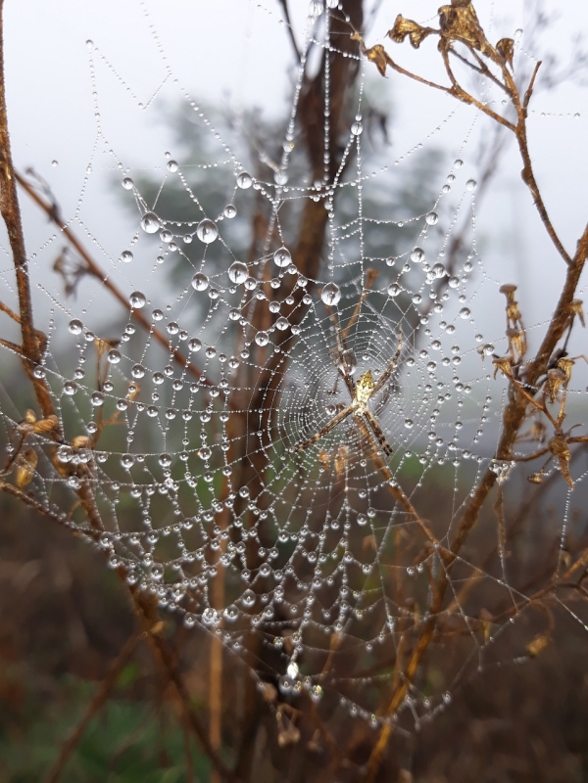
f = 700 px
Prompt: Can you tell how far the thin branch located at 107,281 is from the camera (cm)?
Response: 17.4

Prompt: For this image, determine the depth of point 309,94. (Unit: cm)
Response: 19.5

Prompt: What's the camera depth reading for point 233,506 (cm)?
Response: 21.6

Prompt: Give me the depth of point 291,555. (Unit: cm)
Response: 24.8

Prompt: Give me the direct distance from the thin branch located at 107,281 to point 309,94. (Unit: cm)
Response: 7.7

